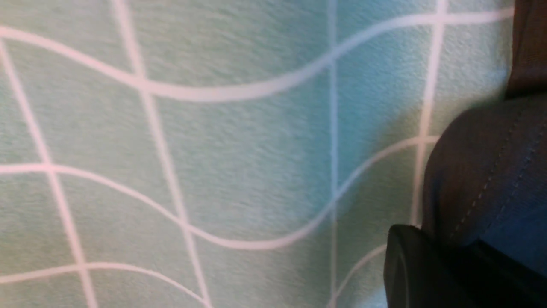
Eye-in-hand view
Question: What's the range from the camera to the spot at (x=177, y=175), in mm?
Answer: 115 millimeters.

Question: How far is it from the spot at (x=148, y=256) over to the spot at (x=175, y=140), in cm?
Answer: 4.5 centimeters.

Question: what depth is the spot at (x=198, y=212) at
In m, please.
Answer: 0.123 meters.

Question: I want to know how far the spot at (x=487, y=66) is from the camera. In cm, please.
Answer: 11.4 centimeters.

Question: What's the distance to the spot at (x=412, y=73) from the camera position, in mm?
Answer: 111 millimeters.

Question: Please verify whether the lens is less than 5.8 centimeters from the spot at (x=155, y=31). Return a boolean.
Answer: False

